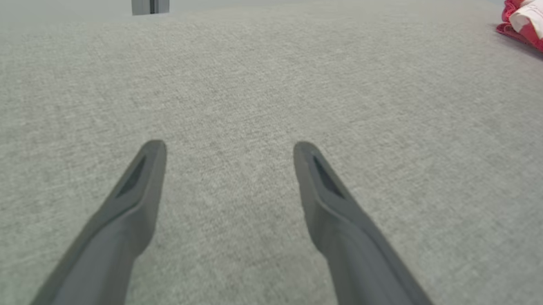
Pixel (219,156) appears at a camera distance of 13.5 centimetres.
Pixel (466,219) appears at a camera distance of 13.4 centimetres.
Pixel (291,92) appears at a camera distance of 17.9 centimetres.
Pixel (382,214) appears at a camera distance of 12.8 centimetres.
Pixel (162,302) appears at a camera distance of 9.2 centimetres.
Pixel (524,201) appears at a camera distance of 14.8 centimetres.
